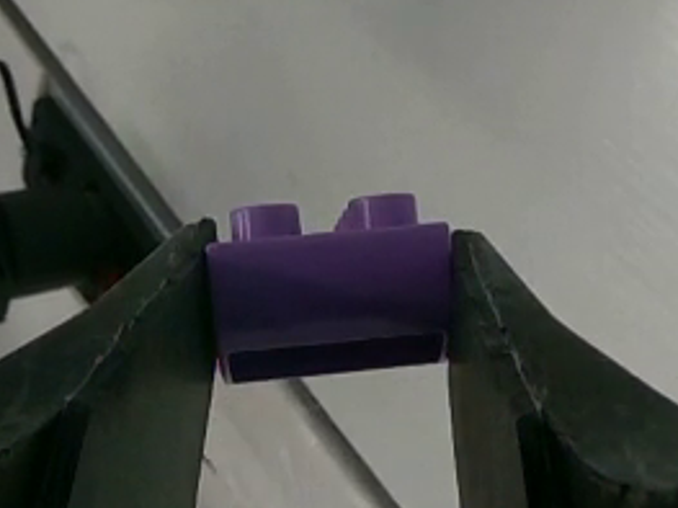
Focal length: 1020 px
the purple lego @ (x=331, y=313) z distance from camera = 13.5 centimeters
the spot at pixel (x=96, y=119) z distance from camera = 61.1 centimeters
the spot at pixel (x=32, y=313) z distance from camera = 73.3 centimeters
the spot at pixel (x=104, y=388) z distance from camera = 9.0 centimeters
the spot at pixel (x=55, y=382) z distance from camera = 9.0 centimeters
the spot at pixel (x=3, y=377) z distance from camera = 9.3 centimeters
